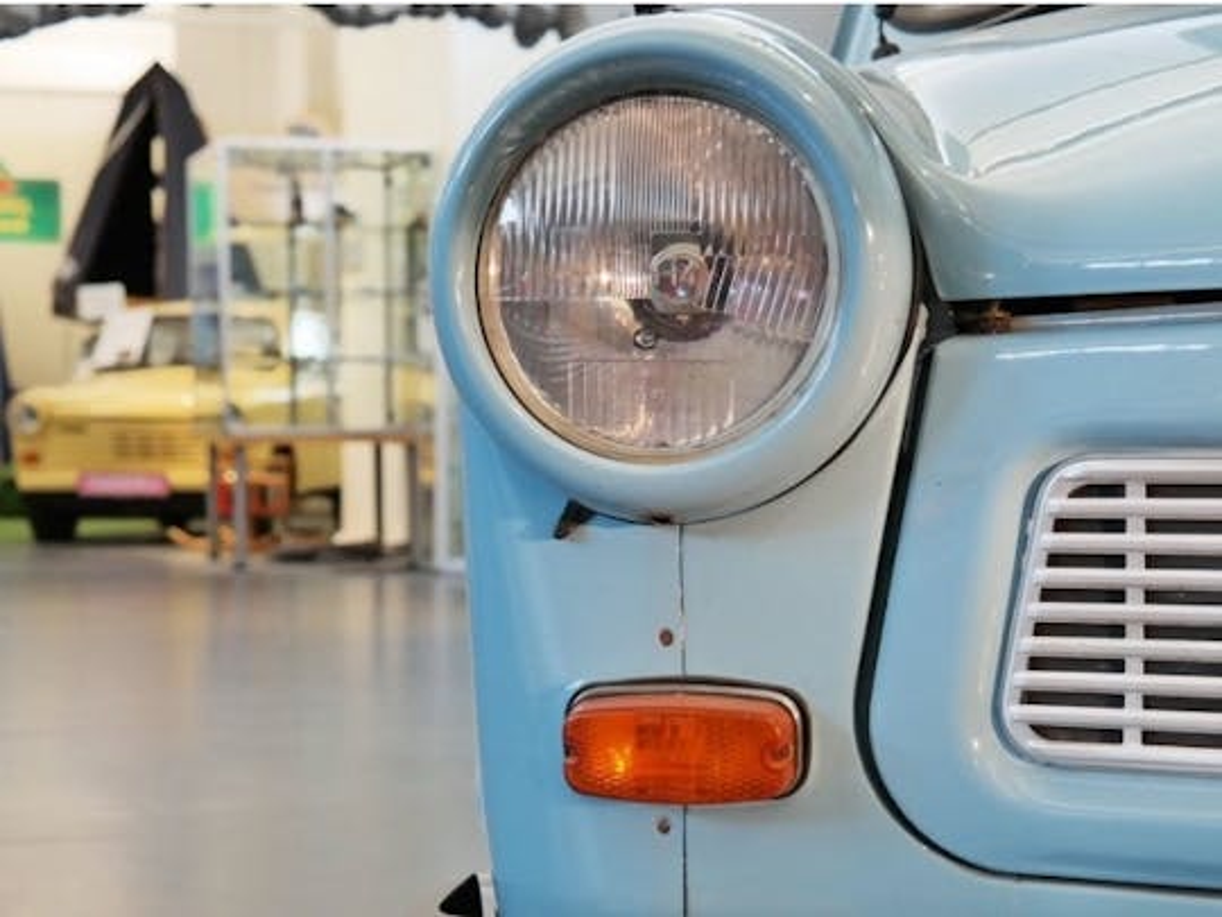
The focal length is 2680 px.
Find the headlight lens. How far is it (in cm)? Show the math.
Location: (659, 277)
Endpoints: (560, 431), (759, 123)
Apparent size = sqrt((759 - 560)^2 + (431 - 123)^2) = 367 px
Actual size ≈ 17.4 cm
Depth = focal length * actual size / apparent size = 2680 * 17.4 / 367 = 127.1 cm
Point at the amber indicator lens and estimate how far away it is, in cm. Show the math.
Location: (682, 746)
Endpoints: (564, 746), (799, 748)
Apparent size = sqrt((799 - 564)^2 + (748 - 746)^2) = 235 px
Actual size ≈ 11.1 cm
Depth = focal length * actual size / apparent size = 2680 * 11.1 / 235 = 126.6 cm
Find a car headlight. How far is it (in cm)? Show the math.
Location: (675, 268)
Endpoints: (630, 517), (716, 14)
Apparent size = sqrt((716 - 630)^2 + (517 - 14)^2) = 510 px
Actual size ≈ 24.2 cm
Depth = focal length * actual size / apparent size = 2680 * 24.2 / 510 = 127.2 cm
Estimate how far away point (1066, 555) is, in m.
1.238
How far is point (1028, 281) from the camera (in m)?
1.258
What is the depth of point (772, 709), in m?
1.258
